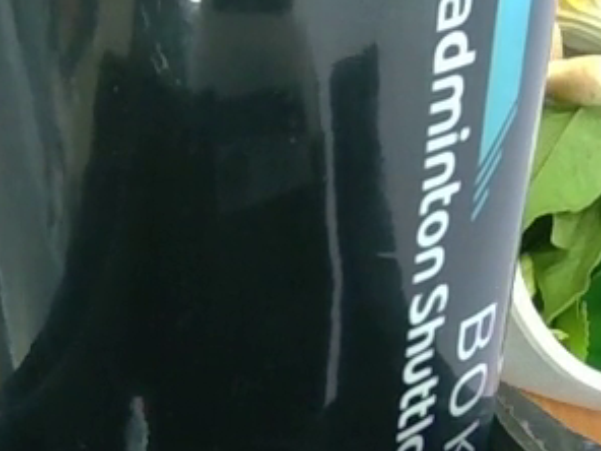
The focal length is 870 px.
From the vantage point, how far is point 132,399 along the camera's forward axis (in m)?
0.089

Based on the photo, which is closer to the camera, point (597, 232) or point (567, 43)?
point (597, 232)

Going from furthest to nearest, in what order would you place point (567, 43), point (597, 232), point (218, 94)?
point (567, 43)
point (597, 232)
point (218, 94)

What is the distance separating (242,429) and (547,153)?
427mm

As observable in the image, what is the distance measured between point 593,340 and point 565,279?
3.3 centimetres

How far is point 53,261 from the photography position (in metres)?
0.087

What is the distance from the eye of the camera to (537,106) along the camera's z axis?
99mm

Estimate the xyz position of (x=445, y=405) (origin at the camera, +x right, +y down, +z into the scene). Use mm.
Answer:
(16, 20, 99)

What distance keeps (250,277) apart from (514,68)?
34 millimetres

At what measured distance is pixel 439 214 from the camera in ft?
0.294

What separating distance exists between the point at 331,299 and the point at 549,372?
358 mm

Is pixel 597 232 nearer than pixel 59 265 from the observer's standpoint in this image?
No

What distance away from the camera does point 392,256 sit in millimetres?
88

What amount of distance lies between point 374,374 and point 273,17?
0.038 metres

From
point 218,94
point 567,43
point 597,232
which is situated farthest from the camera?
point 567,43

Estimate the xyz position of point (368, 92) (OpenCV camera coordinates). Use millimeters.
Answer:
(6, -12, 81)

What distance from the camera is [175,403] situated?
0.291ft

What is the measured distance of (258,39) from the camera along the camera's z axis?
0.077 metres

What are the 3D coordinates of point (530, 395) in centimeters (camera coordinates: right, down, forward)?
(13.0, 9.7, 50.2)

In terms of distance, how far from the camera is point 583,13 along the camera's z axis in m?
0.565

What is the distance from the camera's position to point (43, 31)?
80mm

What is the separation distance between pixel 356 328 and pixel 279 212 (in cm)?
1.5
